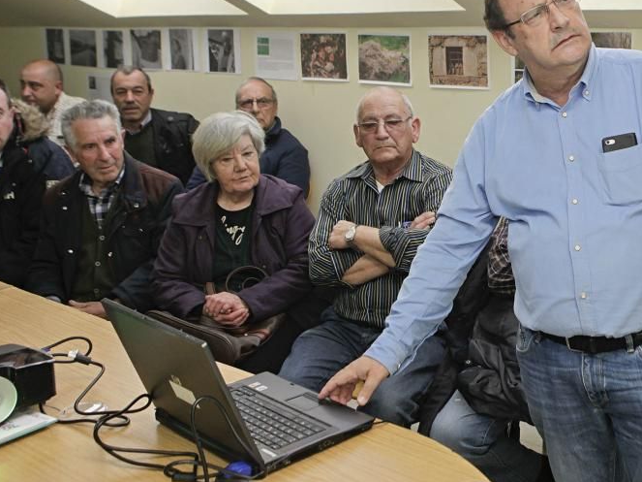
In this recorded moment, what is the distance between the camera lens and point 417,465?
175cm

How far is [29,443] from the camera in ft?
6.40

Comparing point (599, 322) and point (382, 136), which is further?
point (382, 136)

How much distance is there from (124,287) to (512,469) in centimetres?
154

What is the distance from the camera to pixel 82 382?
2264 millimetres

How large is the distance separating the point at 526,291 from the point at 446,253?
0.61 ft

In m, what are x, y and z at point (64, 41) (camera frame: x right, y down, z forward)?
(-1.52, -1.18, 5.90)

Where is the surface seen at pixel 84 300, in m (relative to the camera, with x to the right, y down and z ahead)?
(-0.87, 0.22, 3.70)

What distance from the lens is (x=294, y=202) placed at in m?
3.28

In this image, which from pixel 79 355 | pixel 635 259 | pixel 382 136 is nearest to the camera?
pixel 635 259

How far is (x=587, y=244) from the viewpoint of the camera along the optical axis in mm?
1851

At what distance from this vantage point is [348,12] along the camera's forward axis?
12.7ft

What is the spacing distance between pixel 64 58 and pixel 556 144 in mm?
4586

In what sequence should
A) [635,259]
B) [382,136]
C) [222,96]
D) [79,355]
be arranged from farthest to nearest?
[222,96], [382,136], [79,355], [635,259]

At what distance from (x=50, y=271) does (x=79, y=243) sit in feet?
0.56

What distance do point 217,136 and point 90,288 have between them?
0.85m

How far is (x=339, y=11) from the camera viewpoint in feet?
12.8

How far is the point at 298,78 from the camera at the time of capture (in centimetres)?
437

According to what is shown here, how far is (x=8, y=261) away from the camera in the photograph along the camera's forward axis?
12.6 feet

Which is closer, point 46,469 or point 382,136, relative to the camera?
point 46,469

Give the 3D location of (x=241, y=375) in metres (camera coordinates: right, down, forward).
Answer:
(-0.18, 0.30, 2.24)

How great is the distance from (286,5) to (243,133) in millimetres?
1141

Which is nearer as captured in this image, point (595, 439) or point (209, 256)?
point (595, 439)
